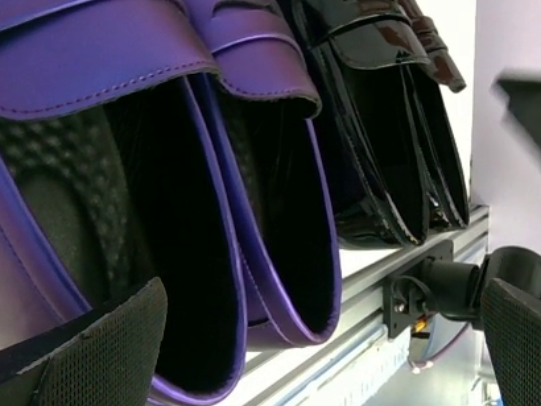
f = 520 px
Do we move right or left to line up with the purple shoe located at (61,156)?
Pretty sure it's left.

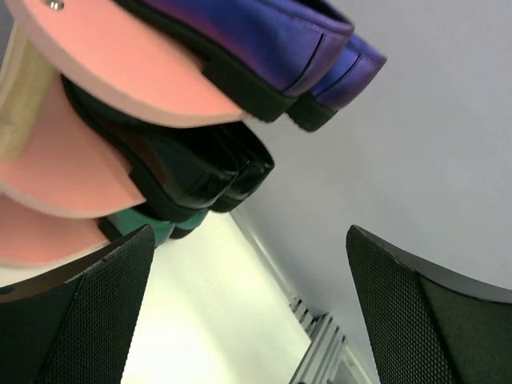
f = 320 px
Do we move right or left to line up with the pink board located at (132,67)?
Pretty sure it's left.

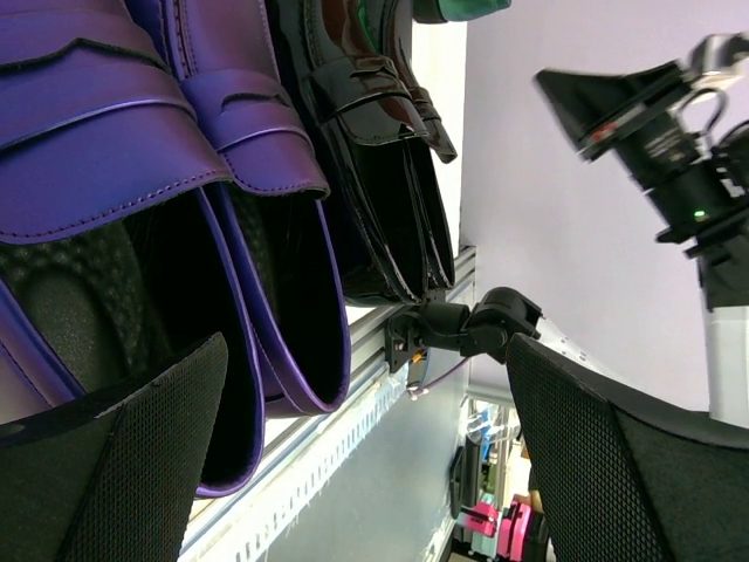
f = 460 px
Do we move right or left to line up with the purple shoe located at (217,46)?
Pretty sure it's left.

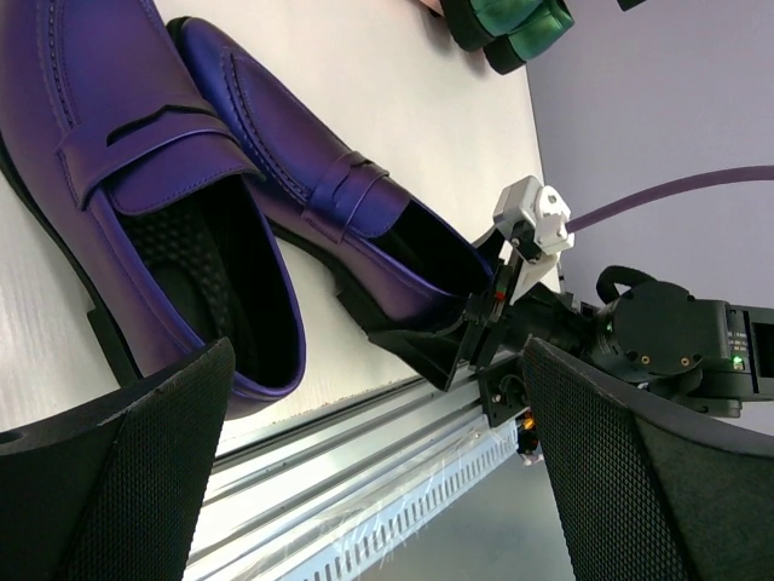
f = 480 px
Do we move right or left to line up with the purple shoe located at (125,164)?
Pretty sure it's left.

